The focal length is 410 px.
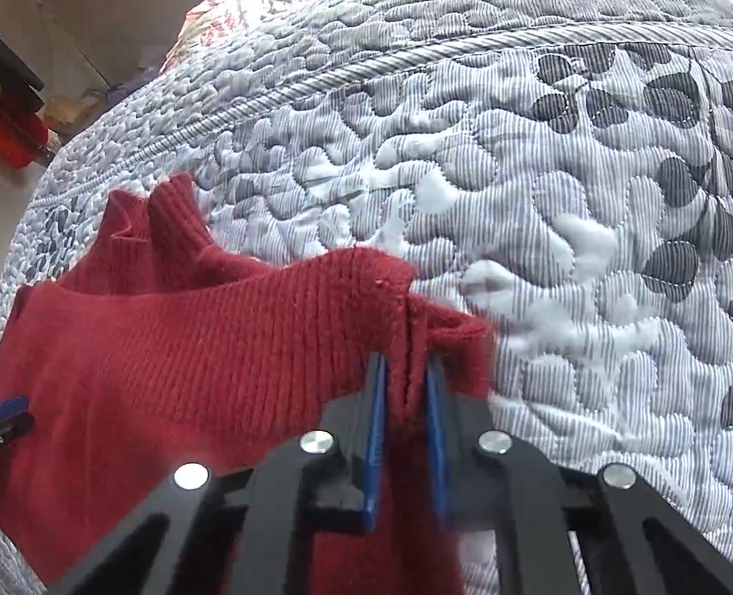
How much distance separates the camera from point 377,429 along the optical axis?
0.087 metres

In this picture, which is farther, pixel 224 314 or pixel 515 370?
pixel 224 314

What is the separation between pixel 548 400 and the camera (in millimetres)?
125

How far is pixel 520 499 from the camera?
0.059 metres

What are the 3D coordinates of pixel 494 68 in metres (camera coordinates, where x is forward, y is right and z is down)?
(0.154, 0.056, -0.102)

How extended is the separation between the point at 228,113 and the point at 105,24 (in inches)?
96.70

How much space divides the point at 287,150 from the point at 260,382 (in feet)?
0.413

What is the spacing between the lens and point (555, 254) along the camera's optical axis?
5.08 inches

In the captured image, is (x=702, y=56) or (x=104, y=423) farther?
(x=104, y=423)

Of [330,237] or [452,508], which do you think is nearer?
[452,508]

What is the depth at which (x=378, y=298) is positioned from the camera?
0.133 m

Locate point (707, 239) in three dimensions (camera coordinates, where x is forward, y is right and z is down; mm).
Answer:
(111, 126, -20)

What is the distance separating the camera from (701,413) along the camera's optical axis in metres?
0.104

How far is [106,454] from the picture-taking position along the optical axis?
166mm

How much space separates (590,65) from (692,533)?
17.0cm

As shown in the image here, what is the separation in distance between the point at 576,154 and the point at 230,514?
153 mm

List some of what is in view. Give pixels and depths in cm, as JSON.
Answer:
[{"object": "ribbed hem", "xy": [396, 297], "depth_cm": 12.7}]

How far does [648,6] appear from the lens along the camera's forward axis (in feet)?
0.399
